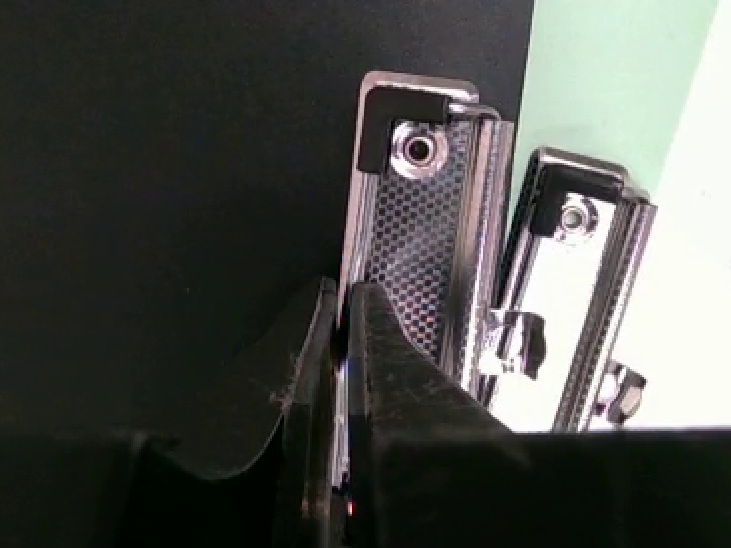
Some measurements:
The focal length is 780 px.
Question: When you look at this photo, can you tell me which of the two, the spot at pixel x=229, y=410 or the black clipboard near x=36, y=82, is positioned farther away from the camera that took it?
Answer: the black clipboard near x=36, y=82

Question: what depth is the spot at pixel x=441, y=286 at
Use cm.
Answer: around 15.3 cm

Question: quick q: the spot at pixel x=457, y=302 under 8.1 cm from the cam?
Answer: no

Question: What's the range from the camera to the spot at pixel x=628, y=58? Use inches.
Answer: around 6.4 in

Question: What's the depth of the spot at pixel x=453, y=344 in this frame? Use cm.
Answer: around 15.6 cm

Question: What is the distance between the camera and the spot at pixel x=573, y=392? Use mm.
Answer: around 177 mm

